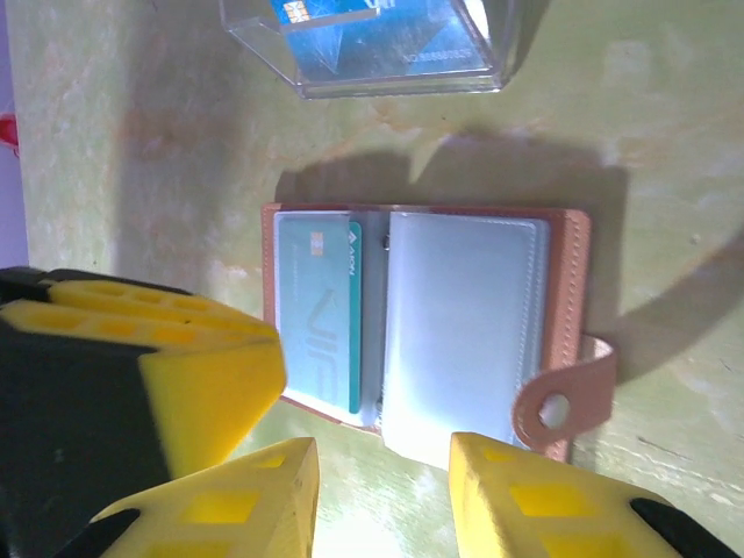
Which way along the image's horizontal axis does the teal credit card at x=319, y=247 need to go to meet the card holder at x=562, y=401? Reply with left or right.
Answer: right
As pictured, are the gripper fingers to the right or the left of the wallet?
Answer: left
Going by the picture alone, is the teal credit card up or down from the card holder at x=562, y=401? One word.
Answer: up
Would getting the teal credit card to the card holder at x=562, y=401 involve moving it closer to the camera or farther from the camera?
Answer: closer
